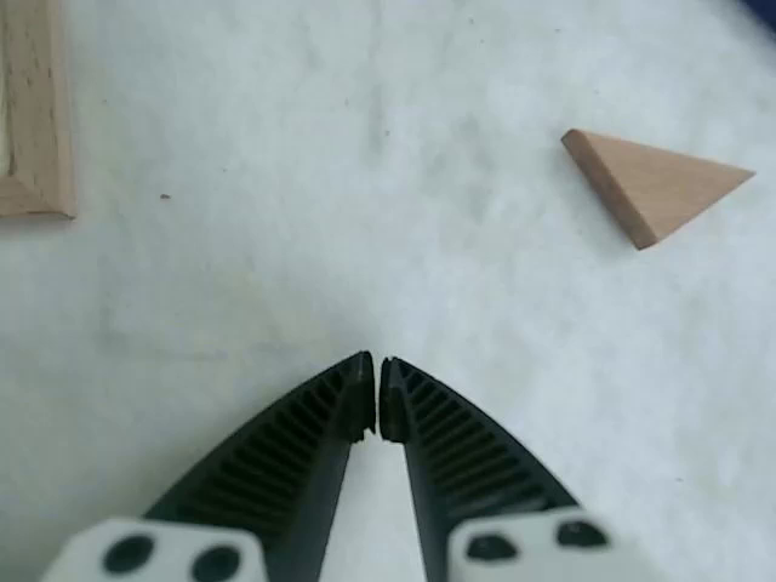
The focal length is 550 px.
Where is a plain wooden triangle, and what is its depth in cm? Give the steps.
Location: (654, 182)
Endpoints: (636, 246), (660, 148)
Apparent size = sqrt((660 - 636)^2 + (246 - 148)^2) = 101 px
True size: about 2.8 cm
Depth = focal length * true size / apparent size = 550 * 2.8 / 101 = 15.2 cm
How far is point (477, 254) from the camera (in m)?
0.15
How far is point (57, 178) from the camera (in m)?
0.14
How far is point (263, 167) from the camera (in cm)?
14.8
